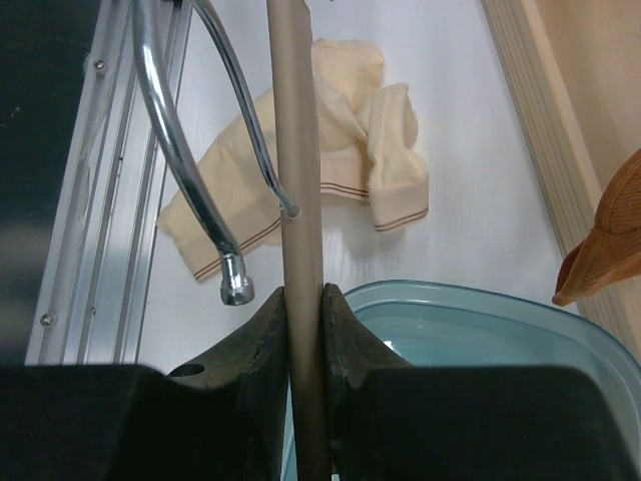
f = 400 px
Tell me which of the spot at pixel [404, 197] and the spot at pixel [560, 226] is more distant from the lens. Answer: The spot at pixel [560, 226].
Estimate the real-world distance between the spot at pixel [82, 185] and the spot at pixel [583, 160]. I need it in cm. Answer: About 44.6 cm.
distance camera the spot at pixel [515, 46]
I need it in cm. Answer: About 38.7 cm.
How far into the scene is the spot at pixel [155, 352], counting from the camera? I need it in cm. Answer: About 33.5 cm.
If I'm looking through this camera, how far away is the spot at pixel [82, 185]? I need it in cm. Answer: About 35.8 cm.
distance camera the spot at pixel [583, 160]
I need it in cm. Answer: About 34.0 cm.
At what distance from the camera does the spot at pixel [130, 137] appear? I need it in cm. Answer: About 37.1 cm.
